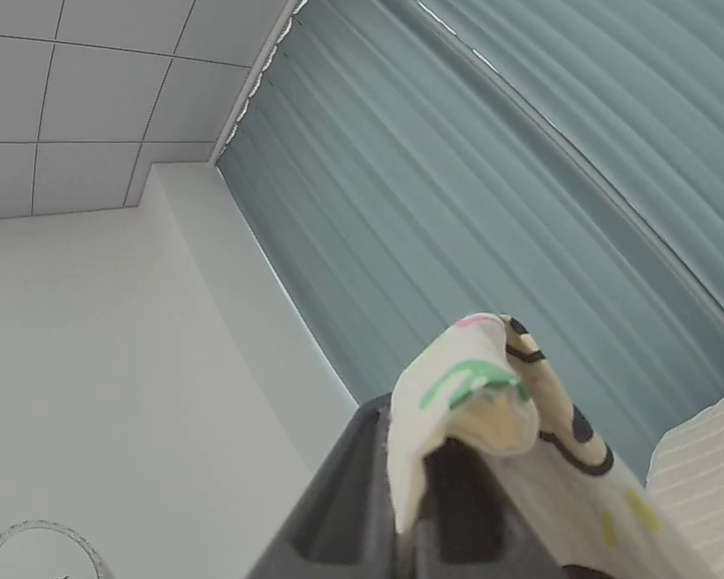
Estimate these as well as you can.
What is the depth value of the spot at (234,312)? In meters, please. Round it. 2.3 metres
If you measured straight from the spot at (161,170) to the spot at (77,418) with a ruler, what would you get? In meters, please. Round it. 1.5 metres
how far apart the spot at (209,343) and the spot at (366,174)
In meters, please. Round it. 1.3 metres
